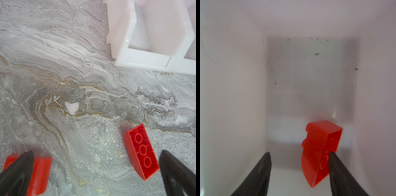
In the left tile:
Input: how much left or right till im lined up with the red long brick at pixel (x=141, y=152)
Tell me briefly.
Output: About 6.9 centimeters right.
Input: How far ahead of the fingertips, along the gripper's axis, is the red long brick at pixel (x=141, y=152)? Tell me briefly.
Output: Estimated 7.0 centimeters.
